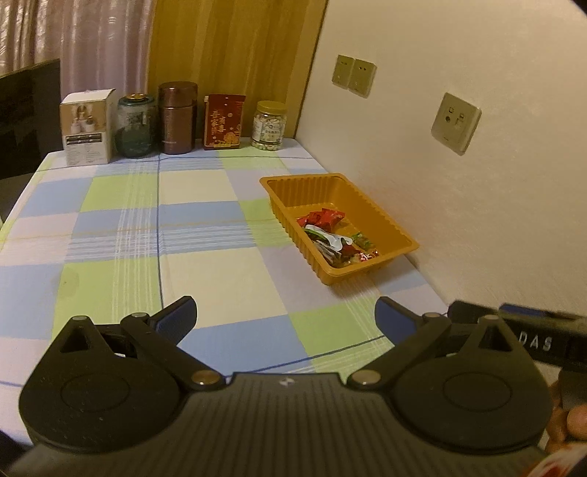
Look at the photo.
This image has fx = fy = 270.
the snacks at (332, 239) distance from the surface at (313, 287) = 88 millimetres.
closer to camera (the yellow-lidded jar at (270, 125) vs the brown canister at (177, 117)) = The brown canister.
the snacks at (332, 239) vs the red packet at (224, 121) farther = The red packet.
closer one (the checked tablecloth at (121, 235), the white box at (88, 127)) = The checked tablecloth.
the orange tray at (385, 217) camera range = 527 millimetres.
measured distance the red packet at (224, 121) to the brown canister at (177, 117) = 134 millimetres.
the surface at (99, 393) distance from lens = 45 millimetres.
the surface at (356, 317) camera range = 401 millimetres.
